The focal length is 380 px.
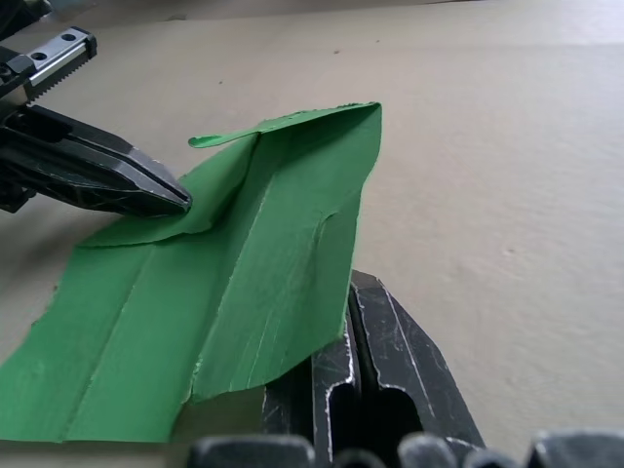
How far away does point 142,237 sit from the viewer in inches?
6.47

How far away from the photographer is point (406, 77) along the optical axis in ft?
0.63

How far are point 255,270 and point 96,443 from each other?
65 millimetres

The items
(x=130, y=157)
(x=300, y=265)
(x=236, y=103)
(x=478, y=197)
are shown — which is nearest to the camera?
(x=300, y=265)

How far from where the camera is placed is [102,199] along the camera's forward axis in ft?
0.51

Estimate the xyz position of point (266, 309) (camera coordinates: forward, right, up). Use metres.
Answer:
(0.096, -0.011, -0.020)

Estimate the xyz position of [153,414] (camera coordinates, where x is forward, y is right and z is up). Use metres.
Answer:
(0.106, -0.045, -0.052)

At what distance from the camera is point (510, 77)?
0.17 metres

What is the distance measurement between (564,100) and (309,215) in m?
0.12

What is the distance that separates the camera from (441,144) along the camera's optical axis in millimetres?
151

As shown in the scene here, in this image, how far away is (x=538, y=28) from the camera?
0.628 feet

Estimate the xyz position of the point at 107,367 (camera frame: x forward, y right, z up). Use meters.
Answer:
(0.125, -0.068, -0.045)

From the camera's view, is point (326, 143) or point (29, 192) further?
point (29, 192)

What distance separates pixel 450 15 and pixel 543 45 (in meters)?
0.07

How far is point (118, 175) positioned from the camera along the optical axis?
0.15m

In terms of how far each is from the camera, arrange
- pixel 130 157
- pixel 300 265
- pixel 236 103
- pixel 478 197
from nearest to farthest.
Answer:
pixel 300 265 < pixel 478 197 < pixel 130 157 < pixel 236 103

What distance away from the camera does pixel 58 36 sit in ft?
0.55

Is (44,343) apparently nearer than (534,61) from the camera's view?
Yes

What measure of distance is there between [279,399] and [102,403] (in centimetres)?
8.3

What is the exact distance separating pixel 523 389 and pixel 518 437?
1.1 centimetres

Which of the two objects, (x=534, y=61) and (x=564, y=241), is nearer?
(x=564, y=241)

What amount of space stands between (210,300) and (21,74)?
0.11 meters

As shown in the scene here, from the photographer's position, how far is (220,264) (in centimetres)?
13.7
